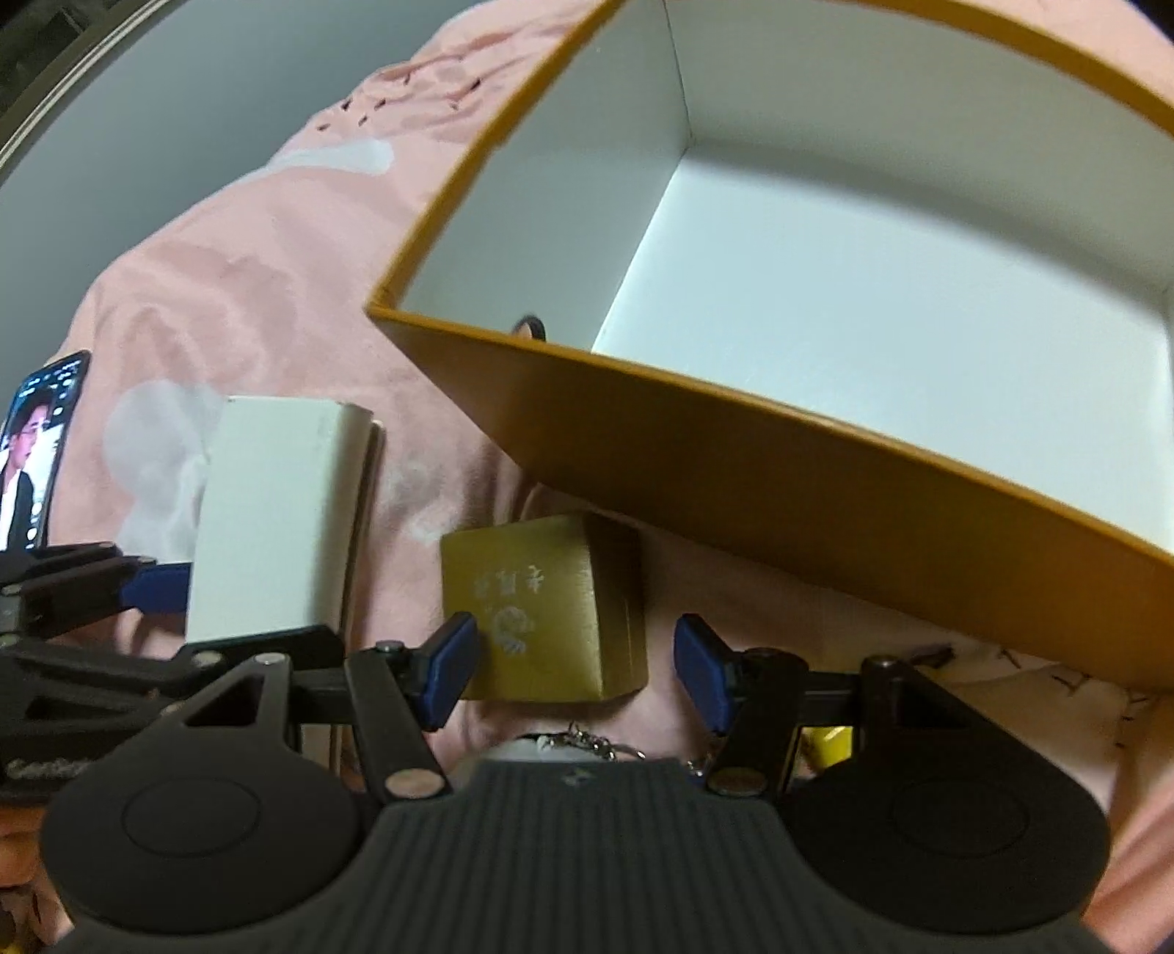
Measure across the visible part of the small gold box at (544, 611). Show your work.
True size: about 5.2 cm
Edges: (540, 518), (549, 704)
Size in pixels = sqrt((549 - 540)^2 + (704 - 518)^2) = 186 px
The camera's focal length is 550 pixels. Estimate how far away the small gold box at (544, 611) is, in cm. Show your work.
Depth = focal length * true size / size in pixels = 550 * 5.2 / 186 = 15.4 cm
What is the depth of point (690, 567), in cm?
19.3
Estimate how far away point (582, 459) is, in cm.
15.8
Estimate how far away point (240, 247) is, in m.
0.221
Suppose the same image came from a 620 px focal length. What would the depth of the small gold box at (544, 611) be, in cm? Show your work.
Depth = focal length * true size / size in pixels = 620 * 5.2 / 186 = 17.3 cm
